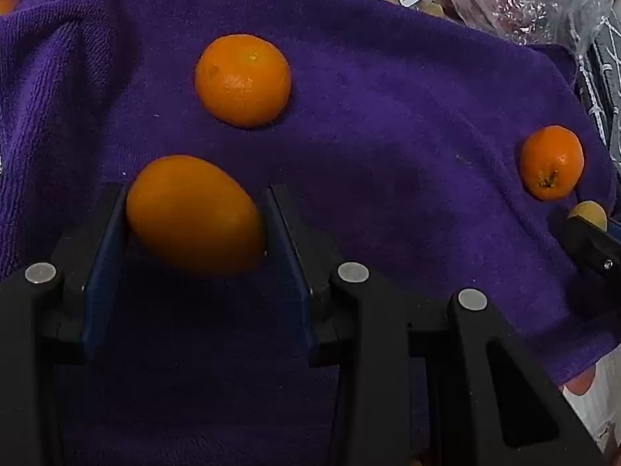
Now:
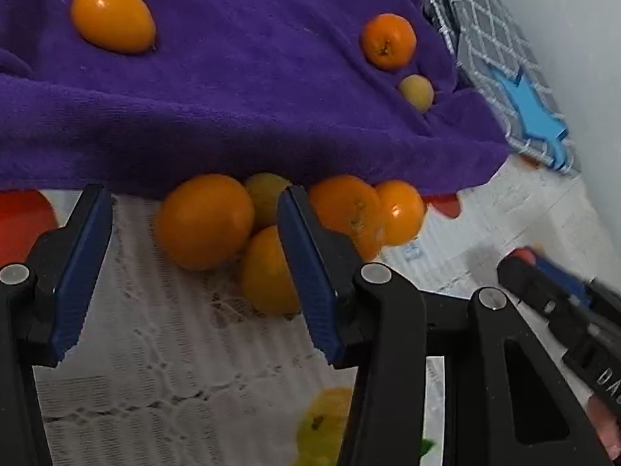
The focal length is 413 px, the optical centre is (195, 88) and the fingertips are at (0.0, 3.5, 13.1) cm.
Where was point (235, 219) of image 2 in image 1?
out of view
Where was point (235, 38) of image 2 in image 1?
[370, 204]
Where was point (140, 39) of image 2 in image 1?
[237, 250]
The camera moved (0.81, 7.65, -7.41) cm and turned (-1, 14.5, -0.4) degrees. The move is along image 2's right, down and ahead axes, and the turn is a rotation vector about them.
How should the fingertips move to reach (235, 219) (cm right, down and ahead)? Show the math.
Match in image 1: out of view, so can't triangulate
Estimated depth ≈ 13.2 cm
Right of the camera = (x - centre x) * depth / focal length = (235 - 195) * 13.2 / 413 = 1.3 cm
Down from the camera = (y - centre y) * depth / focal length = (219 - 88) * 13.2 / 413 = 4.2 cm
Offset = (right, down, depth) - fingertips = (1.3, 4.2, 13.2) - (0.0, 3.5, 13.1) = (1.3, 0.7, 0.1) cm
Would closing now pinch that exact spot? yes
